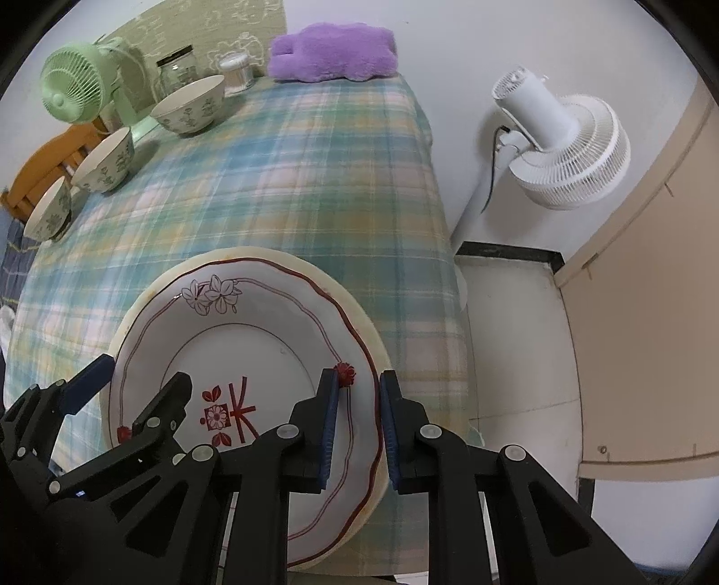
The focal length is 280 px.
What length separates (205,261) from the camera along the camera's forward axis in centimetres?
15.6

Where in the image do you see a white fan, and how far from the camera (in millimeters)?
(562, 149), 326 millimeters

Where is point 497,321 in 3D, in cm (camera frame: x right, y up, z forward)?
(53.4, -5.1, 96.0)

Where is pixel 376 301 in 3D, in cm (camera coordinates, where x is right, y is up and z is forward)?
(1.4, 0.5, 19.8)

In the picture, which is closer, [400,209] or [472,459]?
[472,459]

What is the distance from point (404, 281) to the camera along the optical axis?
0.671ft

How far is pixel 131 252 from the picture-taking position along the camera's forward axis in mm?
224

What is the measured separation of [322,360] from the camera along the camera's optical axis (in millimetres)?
138

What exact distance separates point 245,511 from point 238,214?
248mm

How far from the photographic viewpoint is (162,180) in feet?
0.882

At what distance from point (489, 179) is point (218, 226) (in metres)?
0.532

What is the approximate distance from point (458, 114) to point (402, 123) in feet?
1.115

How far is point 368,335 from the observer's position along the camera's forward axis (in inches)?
5.09

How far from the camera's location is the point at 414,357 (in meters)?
0.182

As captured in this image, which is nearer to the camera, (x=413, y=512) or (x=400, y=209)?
(x=413, y=512)

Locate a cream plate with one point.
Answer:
(360,315)

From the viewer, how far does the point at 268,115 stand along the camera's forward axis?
31.5 centimetres

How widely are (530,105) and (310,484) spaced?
52.7 cm

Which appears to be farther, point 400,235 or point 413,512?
point 400,235
